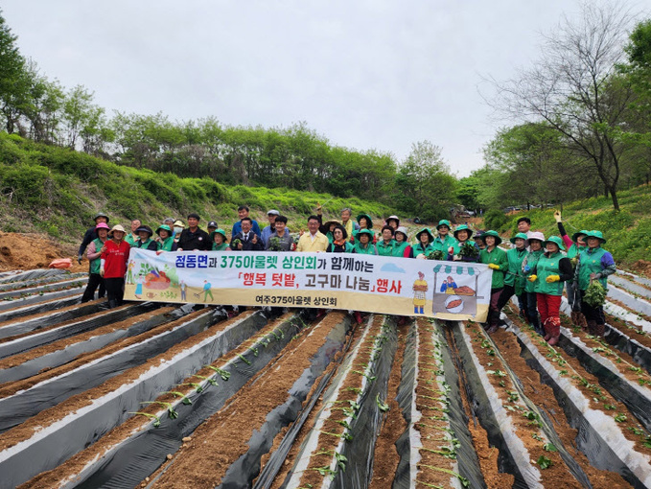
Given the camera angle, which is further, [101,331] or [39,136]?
[39,136]

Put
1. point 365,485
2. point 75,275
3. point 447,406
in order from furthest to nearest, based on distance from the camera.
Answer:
1. point 75,275
2. point 447,406
3. point 365,485

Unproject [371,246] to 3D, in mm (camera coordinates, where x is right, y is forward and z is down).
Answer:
(867, 6133, 45)

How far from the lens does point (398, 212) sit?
131ft

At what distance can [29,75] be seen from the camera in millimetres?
25859

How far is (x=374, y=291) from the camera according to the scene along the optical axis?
18.7 ft

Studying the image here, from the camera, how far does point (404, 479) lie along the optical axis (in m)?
2.31

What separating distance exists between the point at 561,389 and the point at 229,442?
11.9ft

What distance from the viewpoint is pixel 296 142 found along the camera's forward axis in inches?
1842

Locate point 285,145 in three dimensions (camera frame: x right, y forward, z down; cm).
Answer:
(-558, 4512, -1376)

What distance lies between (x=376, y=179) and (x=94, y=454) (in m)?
49.6

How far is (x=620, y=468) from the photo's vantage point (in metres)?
2.58

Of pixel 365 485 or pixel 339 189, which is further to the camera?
pixel 339 189

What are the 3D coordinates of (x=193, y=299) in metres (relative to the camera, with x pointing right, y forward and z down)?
(-2.47, 6.08, 1.03)

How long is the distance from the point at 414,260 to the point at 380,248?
31.6 inches

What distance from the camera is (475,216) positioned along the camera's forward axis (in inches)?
1913

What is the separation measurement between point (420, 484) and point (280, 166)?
4419cm

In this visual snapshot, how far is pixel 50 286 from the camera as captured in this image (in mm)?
7695

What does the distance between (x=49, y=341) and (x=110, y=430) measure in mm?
2827

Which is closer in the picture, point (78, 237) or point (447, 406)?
point (447, 406)

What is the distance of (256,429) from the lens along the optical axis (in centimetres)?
274

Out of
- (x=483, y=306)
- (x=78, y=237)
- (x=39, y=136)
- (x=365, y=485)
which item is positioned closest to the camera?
(x=365, y=485)

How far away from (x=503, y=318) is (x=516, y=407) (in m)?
3.21
